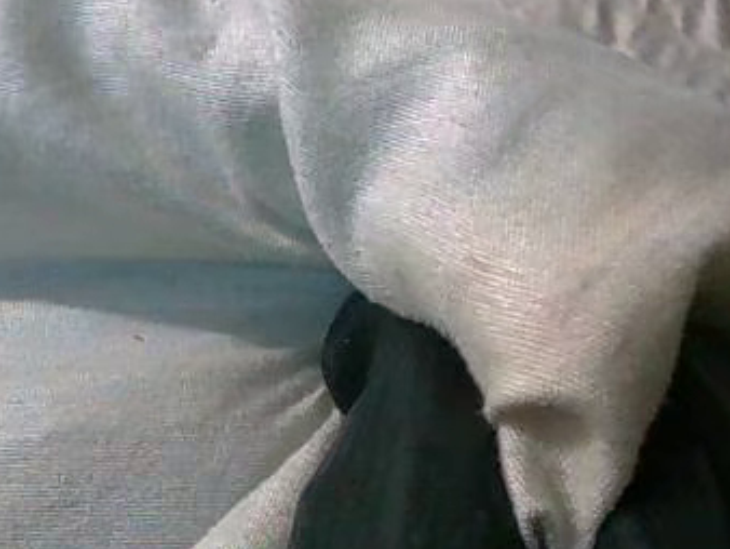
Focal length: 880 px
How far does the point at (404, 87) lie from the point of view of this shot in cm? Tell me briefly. 8.0 centimeters from the camera.
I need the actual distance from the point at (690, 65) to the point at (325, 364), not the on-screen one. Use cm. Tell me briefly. ~75.1 centimeters
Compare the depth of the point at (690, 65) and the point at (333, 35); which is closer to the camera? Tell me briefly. Closer: the point at (333, 35)
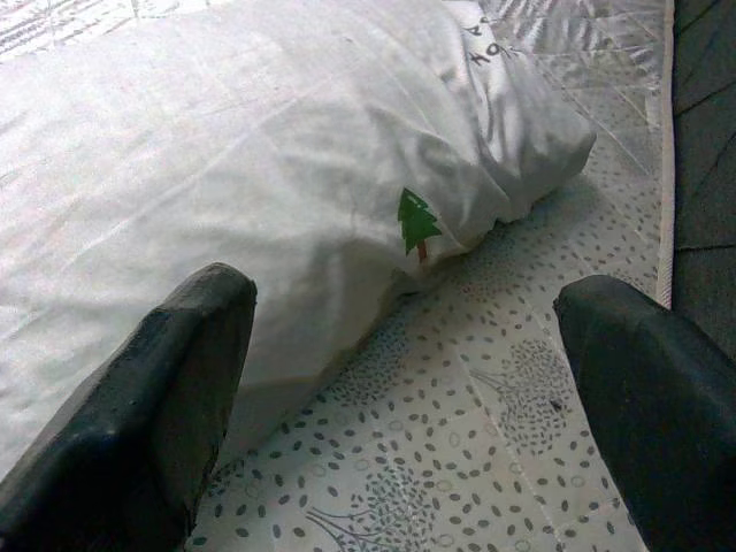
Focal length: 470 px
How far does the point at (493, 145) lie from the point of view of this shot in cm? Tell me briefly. 40.6 centimeters from the camera.
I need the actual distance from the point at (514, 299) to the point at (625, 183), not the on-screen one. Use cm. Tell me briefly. ~27.4 centimeters
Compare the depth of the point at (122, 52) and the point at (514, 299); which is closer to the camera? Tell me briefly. Closer: the point at (122, 52)
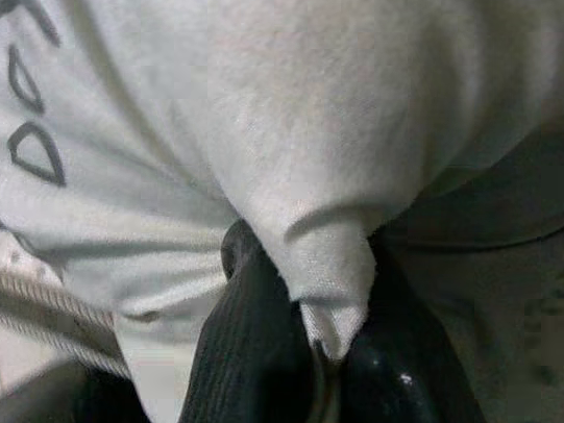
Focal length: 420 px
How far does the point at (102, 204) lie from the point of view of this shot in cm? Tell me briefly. 11.1 centimeters from the camera.
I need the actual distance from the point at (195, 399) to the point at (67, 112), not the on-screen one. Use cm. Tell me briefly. ~7.4 centimeters
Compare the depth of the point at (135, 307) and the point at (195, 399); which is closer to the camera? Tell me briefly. Closer: the point at (195, 399)
